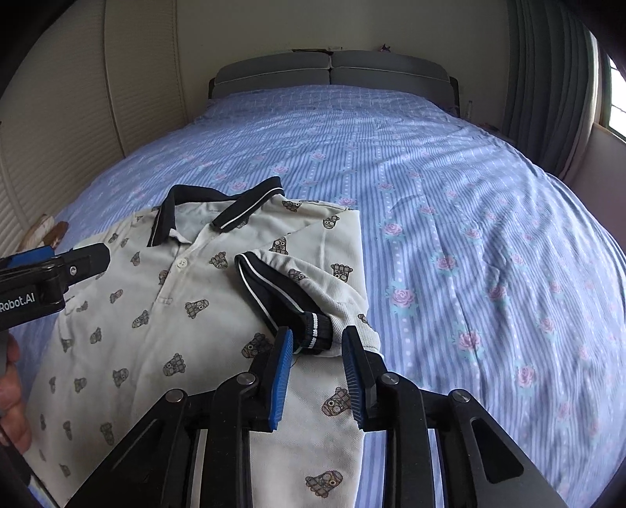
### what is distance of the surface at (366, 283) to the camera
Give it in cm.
20.4 cm

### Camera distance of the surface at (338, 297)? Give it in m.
0.169 m

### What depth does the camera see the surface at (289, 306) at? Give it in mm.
168 mm

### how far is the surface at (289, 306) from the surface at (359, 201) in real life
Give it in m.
0.174 m

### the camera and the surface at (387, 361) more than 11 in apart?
Nope

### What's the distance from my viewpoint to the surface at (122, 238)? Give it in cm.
27.4 cm

